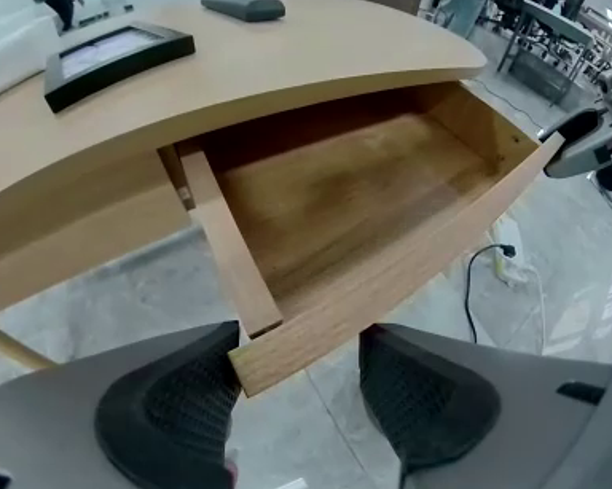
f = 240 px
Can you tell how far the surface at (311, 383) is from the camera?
44.0 cm.
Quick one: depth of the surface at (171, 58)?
12.5 cm.
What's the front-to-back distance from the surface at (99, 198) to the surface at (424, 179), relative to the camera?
4.5 cm.
